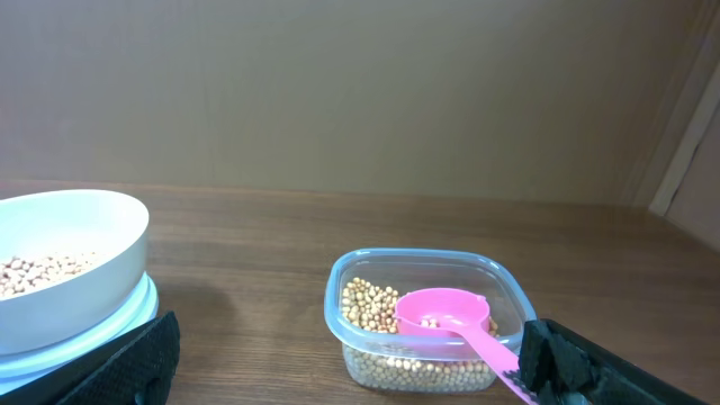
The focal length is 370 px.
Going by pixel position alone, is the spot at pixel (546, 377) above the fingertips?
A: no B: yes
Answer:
A
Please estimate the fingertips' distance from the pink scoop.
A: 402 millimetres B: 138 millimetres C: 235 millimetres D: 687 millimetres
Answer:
C
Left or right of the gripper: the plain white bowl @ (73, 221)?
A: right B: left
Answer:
B
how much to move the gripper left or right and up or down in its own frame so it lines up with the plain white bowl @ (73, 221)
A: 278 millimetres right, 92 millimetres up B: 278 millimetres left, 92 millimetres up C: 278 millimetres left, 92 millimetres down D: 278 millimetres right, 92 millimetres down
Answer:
C
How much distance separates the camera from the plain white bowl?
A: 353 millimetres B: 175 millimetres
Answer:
A
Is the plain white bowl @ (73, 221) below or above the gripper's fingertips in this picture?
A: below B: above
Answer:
B
